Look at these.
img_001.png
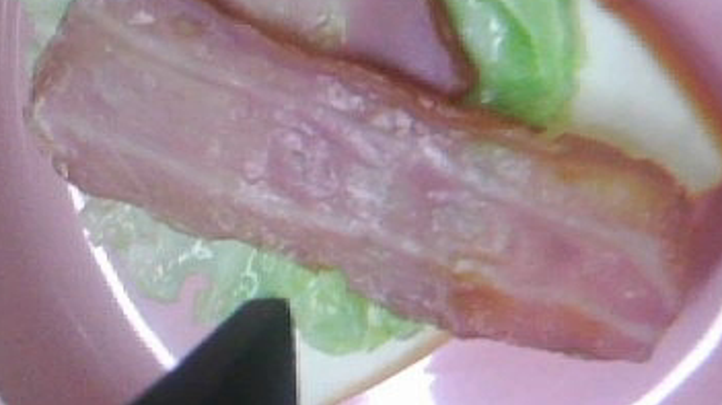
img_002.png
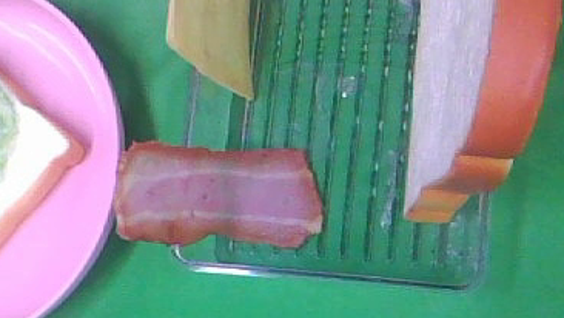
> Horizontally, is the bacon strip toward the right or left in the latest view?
left
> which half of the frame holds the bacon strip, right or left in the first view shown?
right
